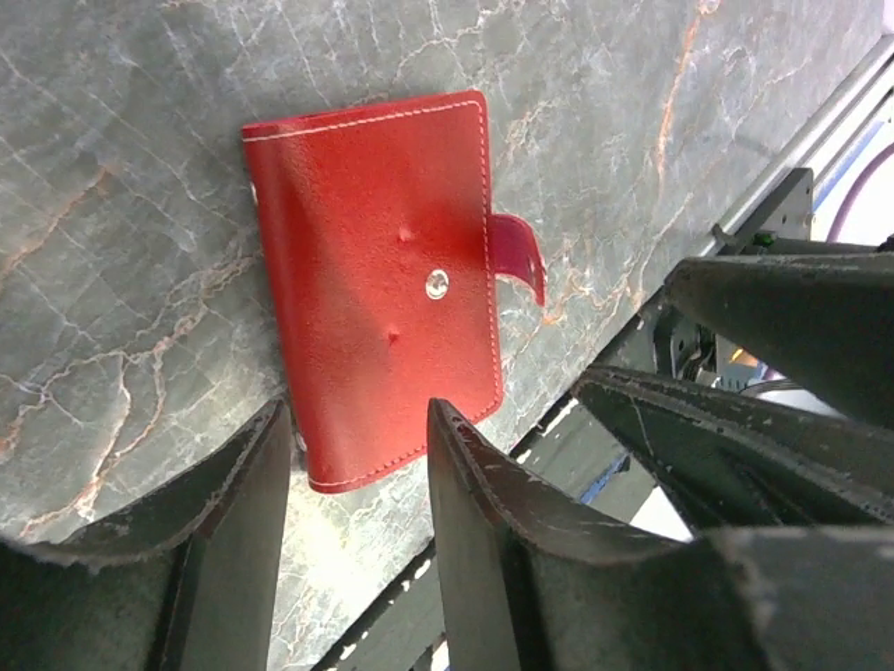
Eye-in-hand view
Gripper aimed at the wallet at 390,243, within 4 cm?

yes

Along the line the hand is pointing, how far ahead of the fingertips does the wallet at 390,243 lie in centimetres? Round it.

4 cm

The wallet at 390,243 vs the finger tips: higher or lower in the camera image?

higher

